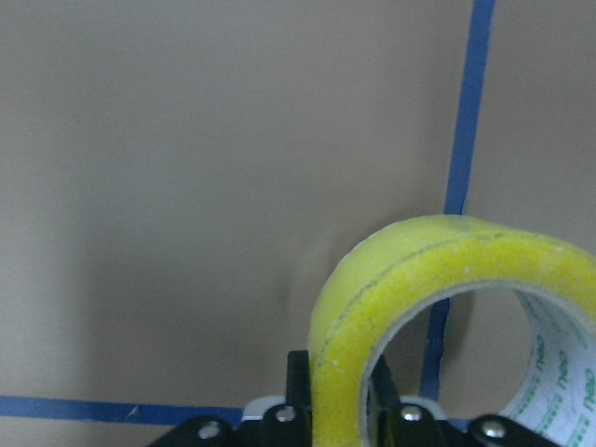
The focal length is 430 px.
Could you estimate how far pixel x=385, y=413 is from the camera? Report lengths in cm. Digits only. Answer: 12.1
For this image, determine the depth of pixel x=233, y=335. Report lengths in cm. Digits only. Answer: 23.5
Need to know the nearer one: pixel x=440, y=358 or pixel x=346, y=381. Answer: pixel x=346, y=381
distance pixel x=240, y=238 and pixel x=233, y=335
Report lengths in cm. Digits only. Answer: 5.3
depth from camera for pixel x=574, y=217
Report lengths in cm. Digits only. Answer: 24.1
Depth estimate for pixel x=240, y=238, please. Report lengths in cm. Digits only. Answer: 23.0
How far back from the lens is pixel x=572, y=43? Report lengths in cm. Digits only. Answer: 23.1
